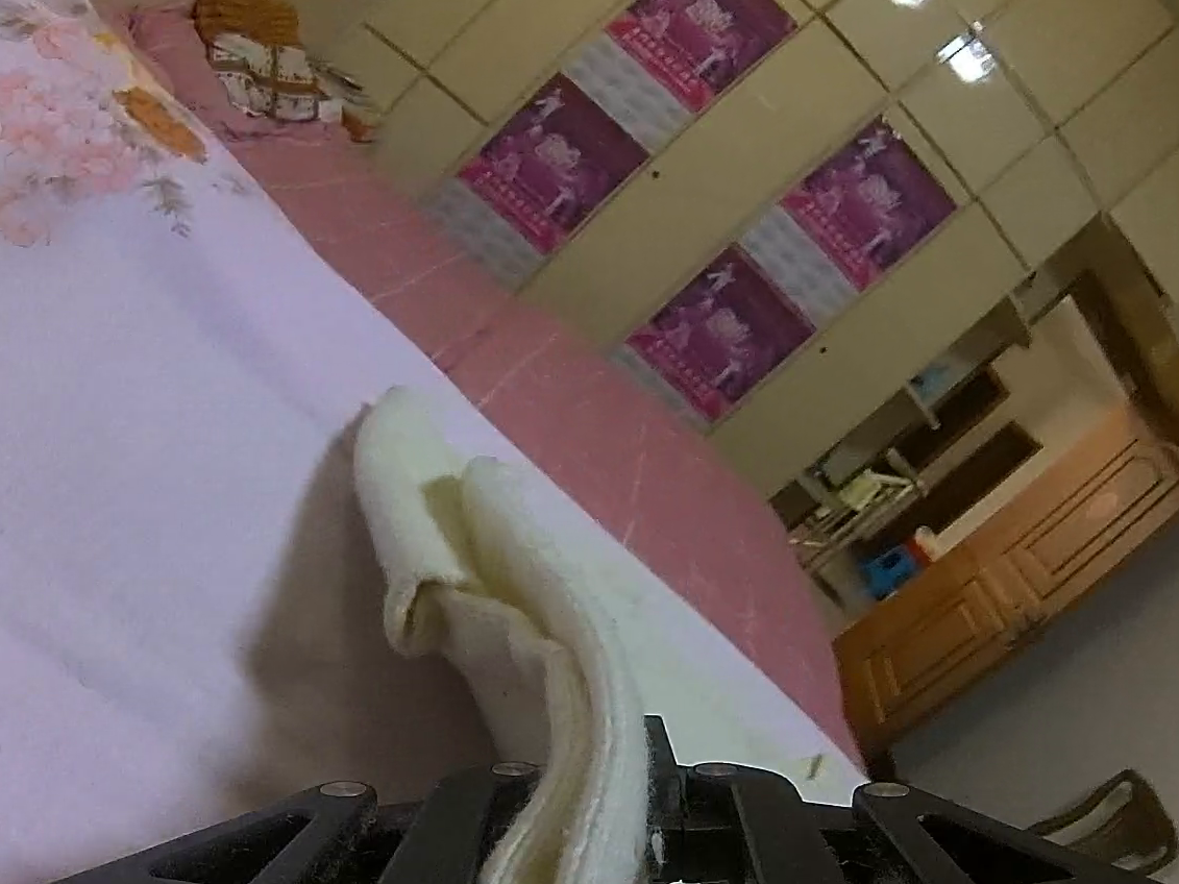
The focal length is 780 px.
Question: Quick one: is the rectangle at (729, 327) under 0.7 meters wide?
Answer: Yes

